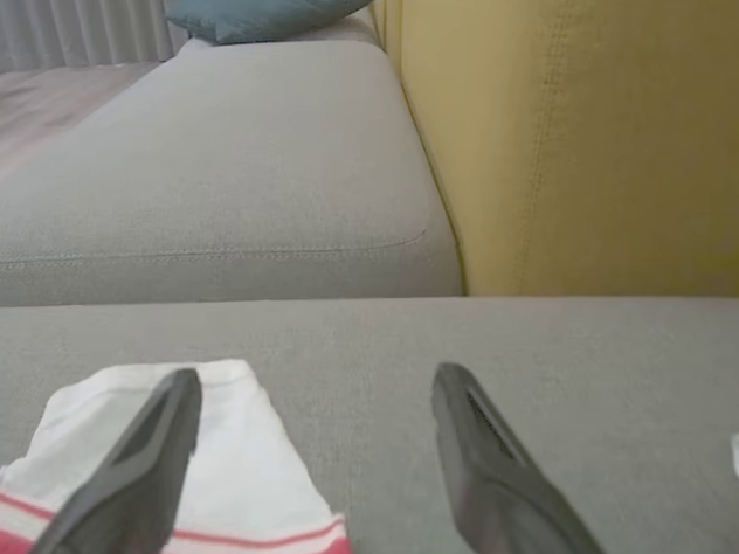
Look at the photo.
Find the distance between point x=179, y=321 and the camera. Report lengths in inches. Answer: 14.2
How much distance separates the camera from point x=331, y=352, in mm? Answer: 321
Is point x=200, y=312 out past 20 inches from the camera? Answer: No
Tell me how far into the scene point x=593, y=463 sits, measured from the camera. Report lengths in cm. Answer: 24.7
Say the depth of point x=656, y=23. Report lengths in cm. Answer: 40.1
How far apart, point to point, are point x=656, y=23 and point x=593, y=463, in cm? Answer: 29.8
